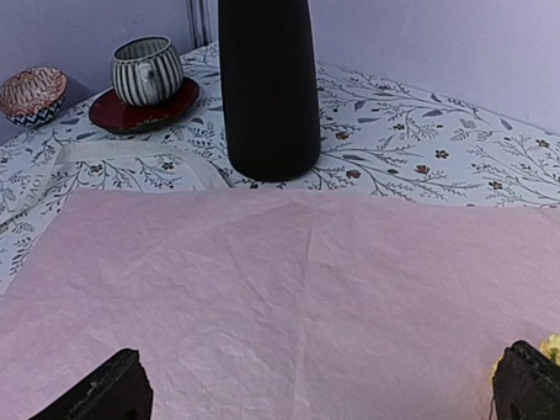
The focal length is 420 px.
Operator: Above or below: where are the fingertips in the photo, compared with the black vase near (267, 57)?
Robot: below
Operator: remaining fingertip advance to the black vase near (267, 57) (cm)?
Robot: roughly 28.8 cm
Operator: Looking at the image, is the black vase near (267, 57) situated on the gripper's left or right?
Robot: left
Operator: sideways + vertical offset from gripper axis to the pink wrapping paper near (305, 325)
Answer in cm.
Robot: left: 0.9 cm and down: 13.9 cm
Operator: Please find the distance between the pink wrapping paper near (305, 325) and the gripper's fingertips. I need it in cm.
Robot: roughly 20.0 cm
